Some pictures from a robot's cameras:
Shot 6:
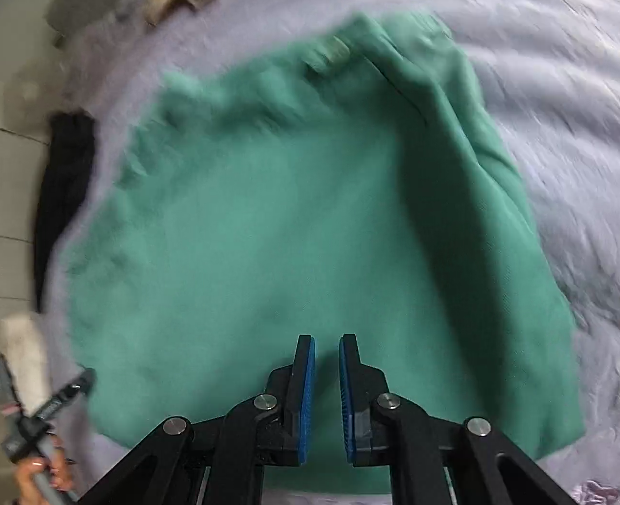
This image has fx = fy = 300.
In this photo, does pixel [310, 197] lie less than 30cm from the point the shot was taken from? yes
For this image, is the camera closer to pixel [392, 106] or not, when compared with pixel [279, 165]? yes
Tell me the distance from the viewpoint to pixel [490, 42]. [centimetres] approx. 13.3cm
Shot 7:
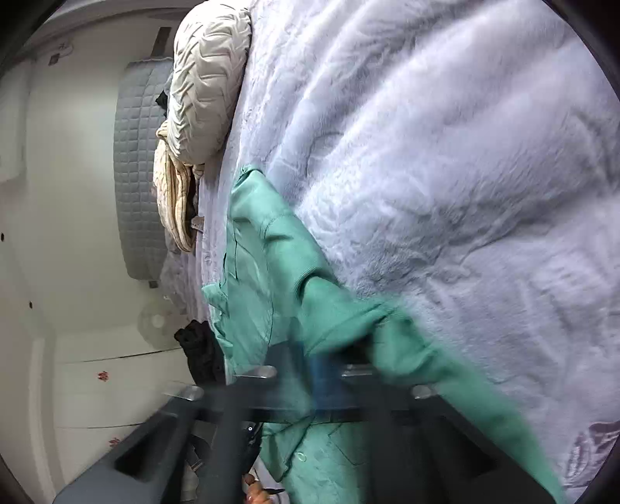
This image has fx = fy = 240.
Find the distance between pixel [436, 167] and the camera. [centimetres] approx. 7.3cm
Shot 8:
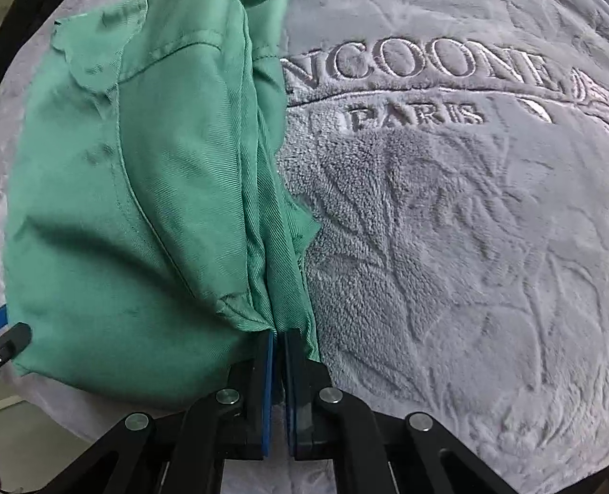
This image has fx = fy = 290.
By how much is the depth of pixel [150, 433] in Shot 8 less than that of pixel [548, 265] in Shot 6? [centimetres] 5.1cm
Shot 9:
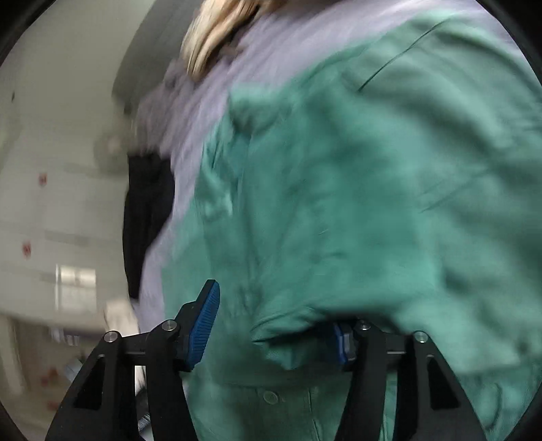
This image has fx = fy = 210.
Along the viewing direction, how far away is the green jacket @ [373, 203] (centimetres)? approx. 10.4cm
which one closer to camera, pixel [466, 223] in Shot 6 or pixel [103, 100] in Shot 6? pixel [466, 223] in Shot 6
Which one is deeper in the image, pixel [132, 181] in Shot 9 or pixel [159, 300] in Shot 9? pixel [132, 181] in Shot 9
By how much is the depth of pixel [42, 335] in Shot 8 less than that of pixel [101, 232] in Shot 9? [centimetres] 127.6cm
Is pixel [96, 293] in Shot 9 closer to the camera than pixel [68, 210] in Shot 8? no
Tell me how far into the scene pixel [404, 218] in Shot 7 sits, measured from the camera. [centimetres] approx. 9.0cm
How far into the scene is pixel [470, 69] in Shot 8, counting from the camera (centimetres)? approx. 10.0cm
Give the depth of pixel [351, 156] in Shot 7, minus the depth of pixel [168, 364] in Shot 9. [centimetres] 6.3cm
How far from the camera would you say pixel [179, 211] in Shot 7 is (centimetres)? approx. 56.0cm
